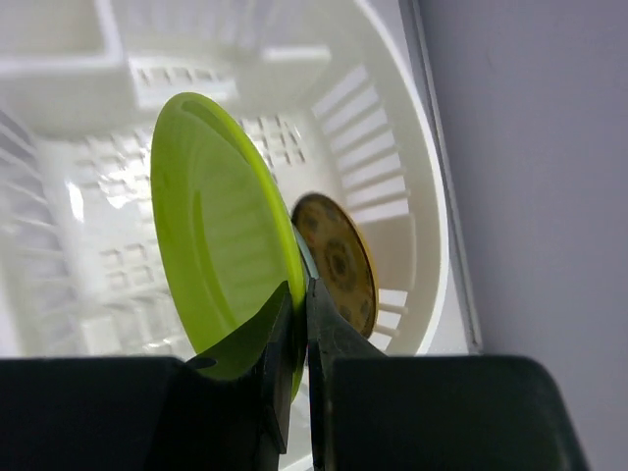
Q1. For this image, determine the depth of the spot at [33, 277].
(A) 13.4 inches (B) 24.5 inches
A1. A

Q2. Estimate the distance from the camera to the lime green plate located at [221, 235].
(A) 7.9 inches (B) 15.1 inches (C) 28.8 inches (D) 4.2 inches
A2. A

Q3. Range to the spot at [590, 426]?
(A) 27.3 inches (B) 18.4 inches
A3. B

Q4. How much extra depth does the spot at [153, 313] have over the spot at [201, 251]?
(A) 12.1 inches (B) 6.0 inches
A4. B

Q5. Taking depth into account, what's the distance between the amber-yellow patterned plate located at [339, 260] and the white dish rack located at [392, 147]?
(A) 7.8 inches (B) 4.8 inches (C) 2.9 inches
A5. B

